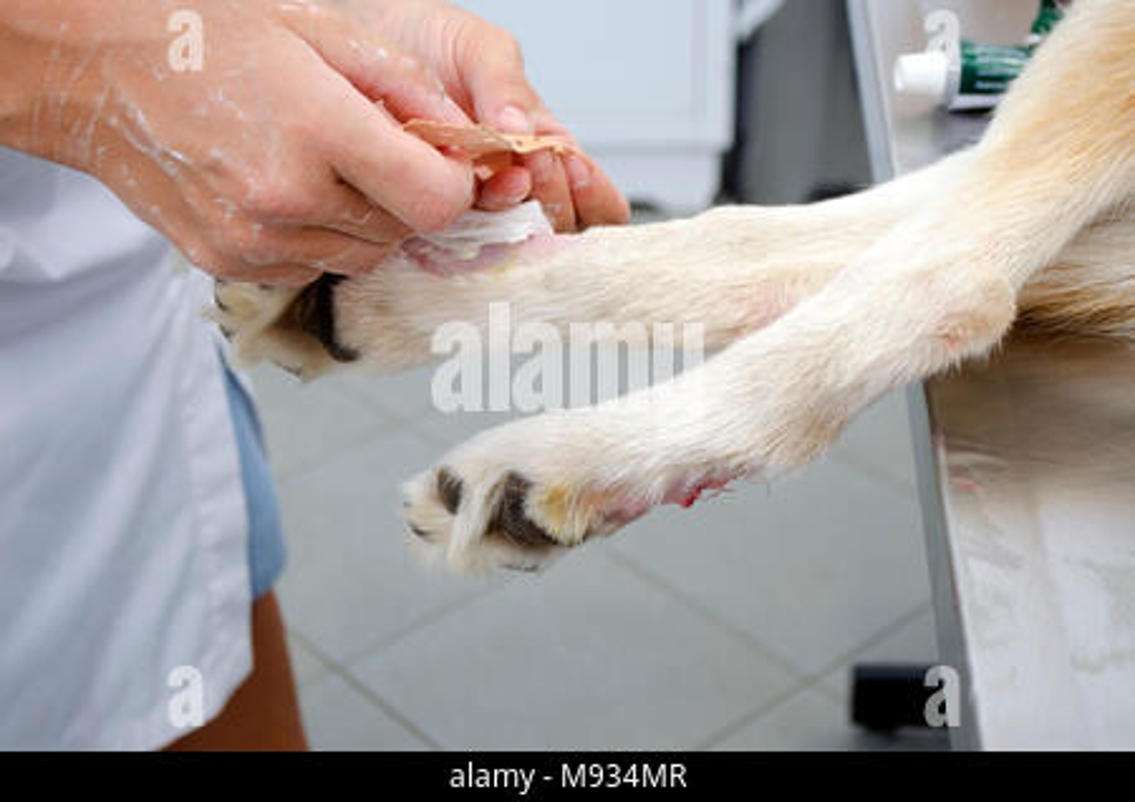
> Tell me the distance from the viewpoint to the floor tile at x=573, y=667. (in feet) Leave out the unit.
6.4
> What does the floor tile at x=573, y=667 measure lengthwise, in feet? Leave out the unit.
1.3
